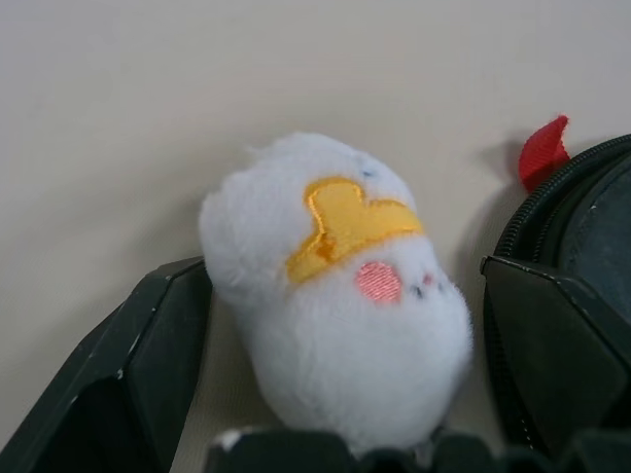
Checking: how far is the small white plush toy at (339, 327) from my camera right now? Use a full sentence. The camera is separated from the small white plush toy at (339, 327) by 7.2 centimeters.
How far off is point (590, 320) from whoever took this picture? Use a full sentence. In camera coordinates, point (590, 320) has a depth of 6.6 centimeters.
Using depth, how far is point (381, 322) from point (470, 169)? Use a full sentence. The Euclidean distance from point (381, 322) to point (470, 169) measures 8.4 centimeters.
